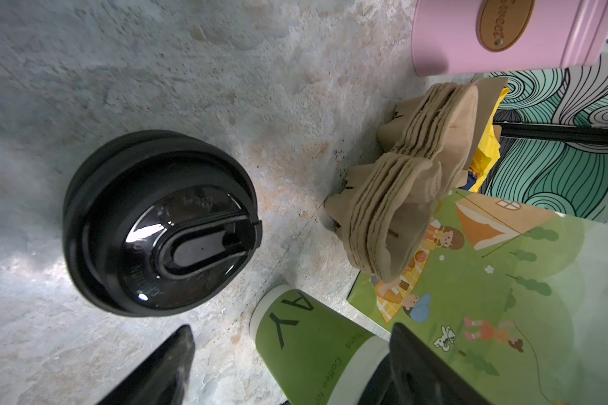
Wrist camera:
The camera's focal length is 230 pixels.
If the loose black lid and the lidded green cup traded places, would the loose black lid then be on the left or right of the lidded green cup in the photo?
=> right
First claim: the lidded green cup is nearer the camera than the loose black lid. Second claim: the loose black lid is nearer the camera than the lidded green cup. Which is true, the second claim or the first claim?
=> the second claim
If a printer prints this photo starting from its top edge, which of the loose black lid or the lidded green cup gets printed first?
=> the loose black lid
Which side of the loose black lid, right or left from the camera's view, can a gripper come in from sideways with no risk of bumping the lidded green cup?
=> left
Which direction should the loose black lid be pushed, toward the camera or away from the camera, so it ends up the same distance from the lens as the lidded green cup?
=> away from the camera
